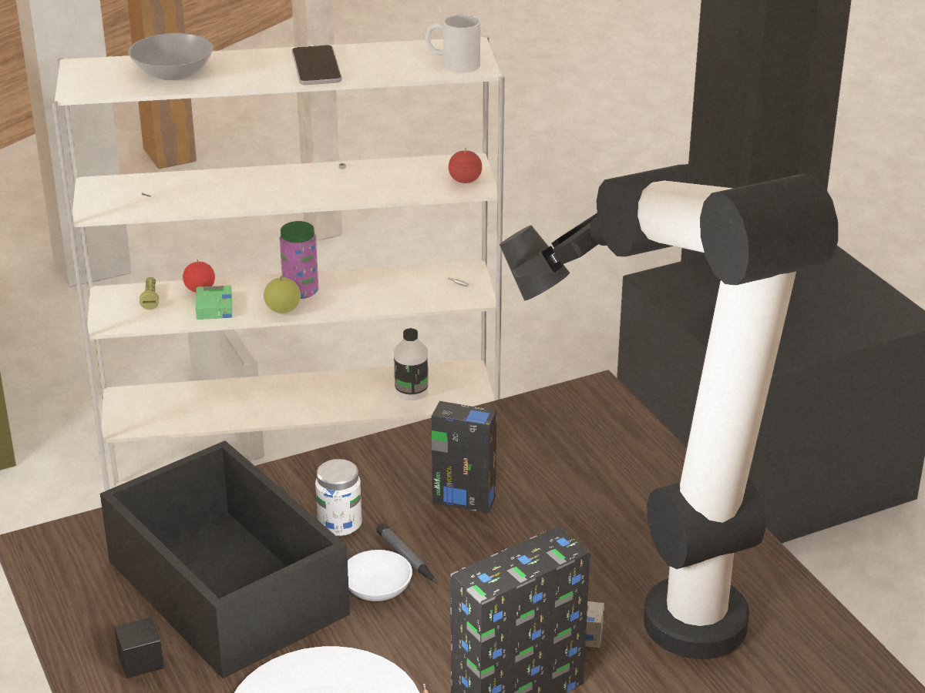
Q1. Guess how far pixel 270,508 is from the lens. Reply in plain English.
A1. That's 7.9 ft.

Q2. What is the distance between the camera and the marker at 405,551? Reply in plain English.
A2. I'd say 8.0 ft.

Q3. Need depth of the block at 139,647 from the camera. Reply in plain English.
A3. 7.3 ft, roughly.

